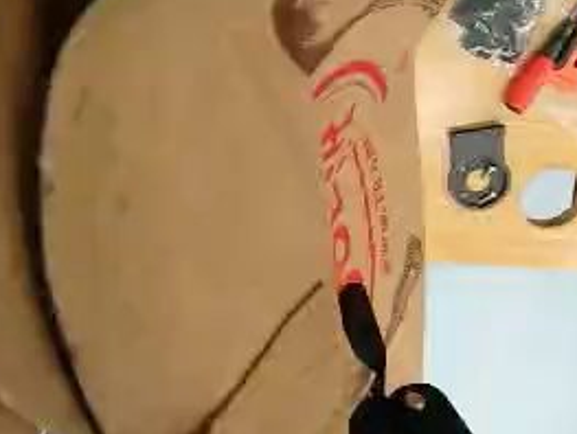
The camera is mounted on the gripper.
Tell me how far into the scene pixel 468,347 sits, measured from the camera. Give it in m.

Pixel 468,347 lies at roughly 1.531 m from the camera.

farther from camera: pixel 510,391 or pixel 558,77?

Looking at pixel 510,391 and pixel 558,77, the one further back is pixel 510,391.

Which one's nearer, pixel 569,253 or pixel 551,356?

Of pixel 569,253 and pixel 551,356, the lower depth value goes to pixel 569,253.

How much distance separates the camera from pixel 536,49, in m?

Pixel 536,49 lies at roughly 0.540 m from the camera.

Give the depth of pixel 459,240 relative to the camera. Give it in m.

Pixel 459,240 is at a depth of 0.641 m.

How far is pixel 558,77 from pixel 459,240, in m?

Pixel 558,77 and pixel 459,240 sit about 0.216 m from each other.

